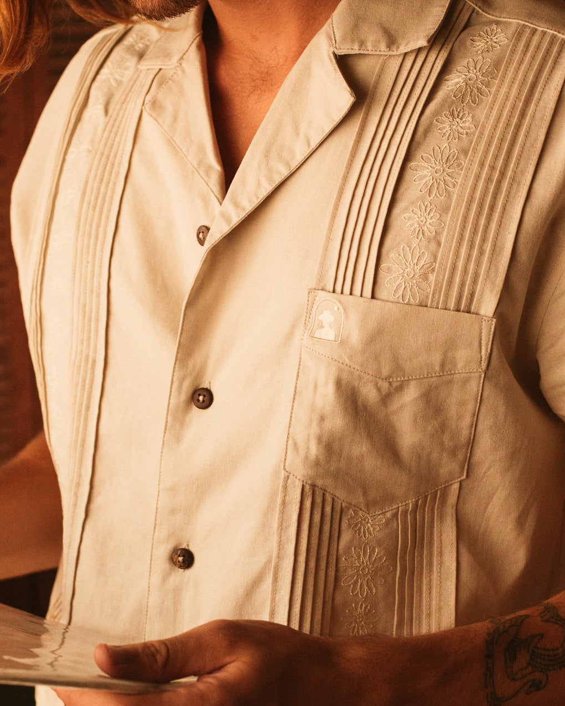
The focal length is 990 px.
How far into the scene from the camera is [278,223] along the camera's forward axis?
41.3 inches

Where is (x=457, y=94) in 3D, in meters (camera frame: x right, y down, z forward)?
(0.18, -0.26, 1.00)

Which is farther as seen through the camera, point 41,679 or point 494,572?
point 494,572

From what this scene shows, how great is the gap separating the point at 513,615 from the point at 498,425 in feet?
0.59

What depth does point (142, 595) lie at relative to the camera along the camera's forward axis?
3.71ft

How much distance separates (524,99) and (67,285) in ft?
1.85

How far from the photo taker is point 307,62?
1.06 meters

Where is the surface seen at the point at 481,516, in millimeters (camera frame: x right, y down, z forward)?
(203, 167, 1027)

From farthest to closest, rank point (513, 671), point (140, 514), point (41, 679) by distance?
point (140, 514) > point (513, 671) > point (41, 679)

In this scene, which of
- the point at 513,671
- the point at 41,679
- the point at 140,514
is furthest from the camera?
the point at 140,514

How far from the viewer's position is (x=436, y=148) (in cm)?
100

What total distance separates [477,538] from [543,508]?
0.08 m

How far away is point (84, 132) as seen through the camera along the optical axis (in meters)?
1.24

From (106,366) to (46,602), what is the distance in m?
1.27

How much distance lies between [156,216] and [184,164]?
0.07m

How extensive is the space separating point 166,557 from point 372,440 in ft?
0.90

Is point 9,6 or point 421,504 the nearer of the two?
point 421,504

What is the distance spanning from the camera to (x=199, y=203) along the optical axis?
110 centimetres

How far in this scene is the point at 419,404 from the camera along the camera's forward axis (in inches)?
39.3

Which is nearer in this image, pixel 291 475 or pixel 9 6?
pixel 291 475

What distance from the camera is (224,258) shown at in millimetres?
1071

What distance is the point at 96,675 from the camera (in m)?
0.72

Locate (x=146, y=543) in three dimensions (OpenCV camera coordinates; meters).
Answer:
(-0.15, 0.21, 1.12)
